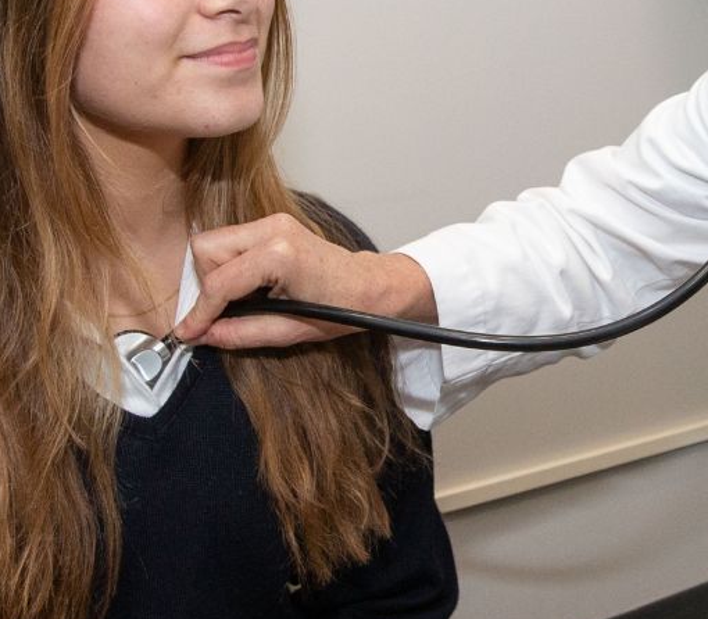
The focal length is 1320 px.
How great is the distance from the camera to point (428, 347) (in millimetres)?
1132

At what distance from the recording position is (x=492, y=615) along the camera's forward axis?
186 centimetres

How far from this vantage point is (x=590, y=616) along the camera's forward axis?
77.6 inches

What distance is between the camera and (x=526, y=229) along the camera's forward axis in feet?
3.88

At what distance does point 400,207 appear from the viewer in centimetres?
164

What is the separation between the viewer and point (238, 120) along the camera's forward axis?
0.98 metres

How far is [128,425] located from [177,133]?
222 mm

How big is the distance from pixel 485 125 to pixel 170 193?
2.20ft

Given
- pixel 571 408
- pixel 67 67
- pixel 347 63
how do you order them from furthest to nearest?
pixel 571 408, pixel 347 63, pixel 67 67

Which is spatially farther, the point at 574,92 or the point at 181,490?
the point at 574,92

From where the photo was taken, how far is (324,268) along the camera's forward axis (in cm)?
104

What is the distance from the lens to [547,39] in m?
1.68

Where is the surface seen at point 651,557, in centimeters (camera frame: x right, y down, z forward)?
(46, 38, 201)

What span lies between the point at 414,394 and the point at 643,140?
1.05ft

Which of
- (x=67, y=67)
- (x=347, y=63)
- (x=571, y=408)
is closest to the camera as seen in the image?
(x=67, y=67)

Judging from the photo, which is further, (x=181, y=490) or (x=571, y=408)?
(x=571, y=408)

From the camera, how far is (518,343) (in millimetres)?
1027

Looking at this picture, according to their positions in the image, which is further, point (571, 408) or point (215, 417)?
point (571, 408)

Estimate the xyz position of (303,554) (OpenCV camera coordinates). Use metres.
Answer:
(-0.04, 0.19, 1.06)

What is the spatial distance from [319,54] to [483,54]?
0.23m

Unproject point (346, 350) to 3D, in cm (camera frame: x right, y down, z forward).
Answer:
(0, 3, 110)

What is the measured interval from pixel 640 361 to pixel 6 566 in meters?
1.14

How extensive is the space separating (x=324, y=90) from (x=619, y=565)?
89cm
